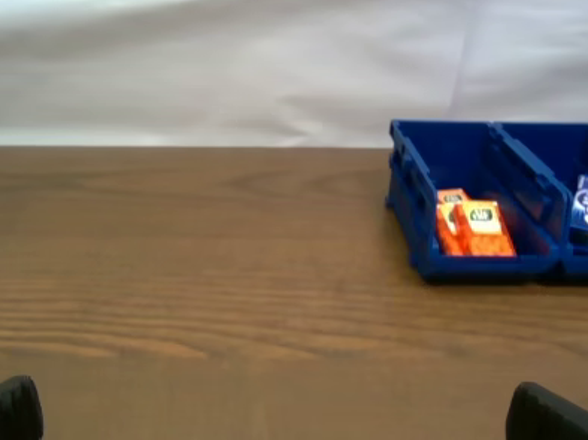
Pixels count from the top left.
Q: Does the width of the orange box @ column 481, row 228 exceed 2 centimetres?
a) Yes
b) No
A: a
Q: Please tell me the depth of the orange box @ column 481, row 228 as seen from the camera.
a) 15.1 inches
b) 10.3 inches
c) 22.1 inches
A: a
